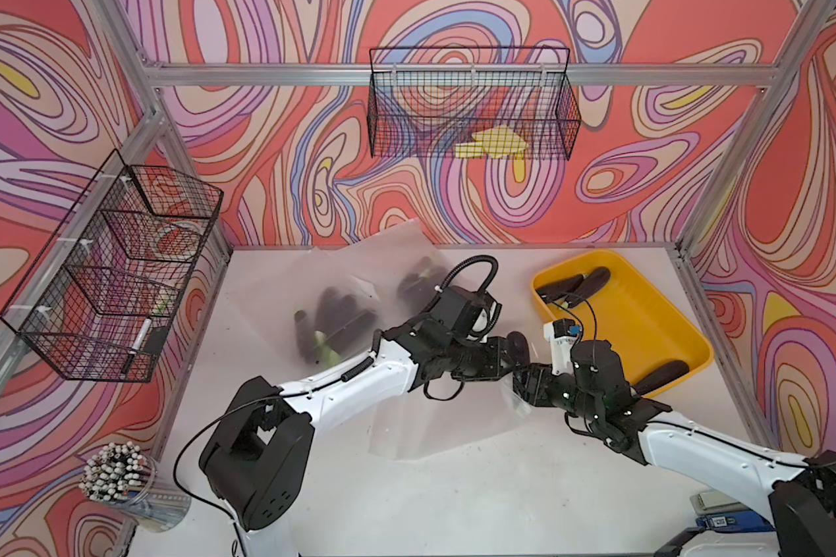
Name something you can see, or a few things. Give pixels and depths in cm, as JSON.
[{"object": "dark purple eggplant", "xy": [304, 340], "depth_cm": 101.9}, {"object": "clear cup of sticks", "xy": [123, 476], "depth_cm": 69.3}, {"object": "yellow item in basket", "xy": [495, 142], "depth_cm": 92.7}]
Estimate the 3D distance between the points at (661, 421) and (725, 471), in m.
0.106
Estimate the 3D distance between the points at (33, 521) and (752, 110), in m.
1.415
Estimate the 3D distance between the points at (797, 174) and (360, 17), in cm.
83.3
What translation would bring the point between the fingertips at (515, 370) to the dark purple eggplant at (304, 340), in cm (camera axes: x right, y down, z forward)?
-41.4, -3.4, 18.1
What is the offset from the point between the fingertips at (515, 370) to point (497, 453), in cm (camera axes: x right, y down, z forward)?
-2.3, 16.3, 5.6
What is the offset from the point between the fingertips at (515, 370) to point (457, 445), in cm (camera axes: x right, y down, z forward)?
-9.8, 15.0, 6.2
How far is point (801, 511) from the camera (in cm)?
42.9
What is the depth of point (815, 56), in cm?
85.0
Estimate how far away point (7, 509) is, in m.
0.632
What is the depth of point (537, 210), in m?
1.190
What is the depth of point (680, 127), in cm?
102.5
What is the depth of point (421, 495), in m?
0.850
